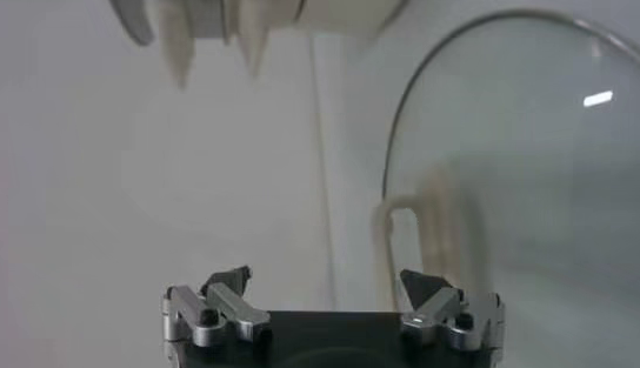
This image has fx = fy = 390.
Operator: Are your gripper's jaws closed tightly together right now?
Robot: No, they're apart.
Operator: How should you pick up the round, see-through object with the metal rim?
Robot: Gently, by its beige handle.
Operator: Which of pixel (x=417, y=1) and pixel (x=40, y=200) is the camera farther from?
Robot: pixel (x=40, y=200)
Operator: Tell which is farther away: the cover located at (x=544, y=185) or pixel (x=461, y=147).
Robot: pixel (x=461, y=147)
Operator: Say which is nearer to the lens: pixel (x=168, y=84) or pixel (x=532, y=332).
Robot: pixel (x=532, y=332)
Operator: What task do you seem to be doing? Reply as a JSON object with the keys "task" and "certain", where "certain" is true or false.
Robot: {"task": "reaching for the handle of a clear round lid, perhaps to lift or move it", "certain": false}
